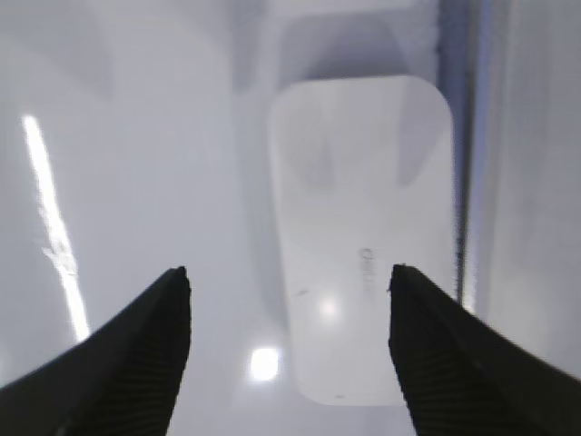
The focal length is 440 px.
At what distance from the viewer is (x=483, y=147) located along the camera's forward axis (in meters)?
0.182

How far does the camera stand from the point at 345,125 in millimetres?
152

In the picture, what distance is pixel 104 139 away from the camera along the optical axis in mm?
190

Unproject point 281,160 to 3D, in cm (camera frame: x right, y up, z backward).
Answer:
(-0.4, 1.5, -15.7)

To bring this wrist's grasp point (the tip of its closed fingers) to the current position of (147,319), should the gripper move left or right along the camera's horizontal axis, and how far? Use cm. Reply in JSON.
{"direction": "left", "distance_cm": 2.8}

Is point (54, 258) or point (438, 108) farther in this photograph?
point (54, 258)

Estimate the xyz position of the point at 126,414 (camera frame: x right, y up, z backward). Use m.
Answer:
(-0.028, -0.036, -0.077)

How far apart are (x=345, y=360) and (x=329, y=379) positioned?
0.042ft

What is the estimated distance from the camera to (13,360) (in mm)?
237

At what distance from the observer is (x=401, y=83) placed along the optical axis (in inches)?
5.86

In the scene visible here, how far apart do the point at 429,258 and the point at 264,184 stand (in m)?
0.074

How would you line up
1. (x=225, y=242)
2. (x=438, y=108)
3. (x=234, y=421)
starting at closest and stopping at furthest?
(x=438, y=108) < (x=225, y=242) < (x=234, y=421)

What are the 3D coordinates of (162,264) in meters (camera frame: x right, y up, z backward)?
(-0.061, -0.030, -0.210)

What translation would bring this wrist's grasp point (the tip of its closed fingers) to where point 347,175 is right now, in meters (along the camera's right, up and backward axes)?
(0.020, 0.034, -0.035)

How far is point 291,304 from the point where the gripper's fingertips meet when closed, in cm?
5.6

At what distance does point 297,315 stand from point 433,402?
0.091m

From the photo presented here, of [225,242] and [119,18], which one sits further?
[225,242]

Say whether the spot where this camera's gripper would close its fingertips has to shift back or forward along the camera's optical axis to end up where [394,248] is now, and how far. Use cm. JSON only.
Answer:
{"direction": "forward", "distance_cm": 4.2}

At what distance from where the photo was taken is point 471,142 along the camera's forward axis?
0.179 meters

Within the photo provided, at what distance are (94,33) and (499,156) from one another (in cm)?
17.0

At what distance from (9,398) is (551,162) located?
0.648ft

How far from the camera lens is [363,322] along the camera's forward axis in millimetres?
175

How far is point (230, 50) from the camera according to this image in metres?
0.173

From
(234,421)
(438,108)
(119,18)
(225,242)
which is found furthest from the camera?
(234,421)

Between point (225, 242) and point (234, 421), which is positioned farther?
point (234, 421)

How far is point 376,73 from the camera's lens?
17.2 cm

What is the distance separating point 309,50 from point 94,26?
0.274 ft
